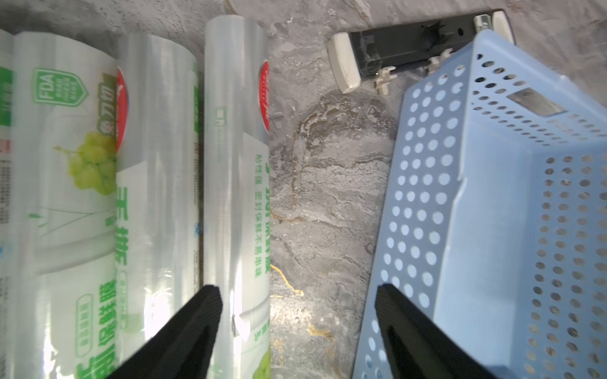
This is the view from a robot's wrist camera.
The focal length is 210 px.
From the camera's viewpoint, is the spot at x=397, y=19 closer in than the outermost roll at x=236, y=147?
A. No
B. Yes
A.
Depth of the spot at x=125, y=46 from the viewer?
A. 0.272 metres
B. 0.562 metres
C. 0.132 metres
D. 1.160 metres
C.
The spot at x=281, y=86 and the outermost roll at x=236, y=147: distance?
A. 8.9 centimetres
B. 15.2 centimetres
A.
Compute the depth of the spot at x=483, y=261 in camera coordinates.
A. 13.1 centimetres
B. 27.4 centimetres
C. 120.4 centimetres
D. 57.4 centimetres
B.
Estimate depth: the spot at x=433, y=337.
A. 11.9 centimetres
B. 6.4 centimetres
B.
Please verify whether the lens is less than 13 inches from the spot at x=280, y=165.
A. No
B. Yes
B.
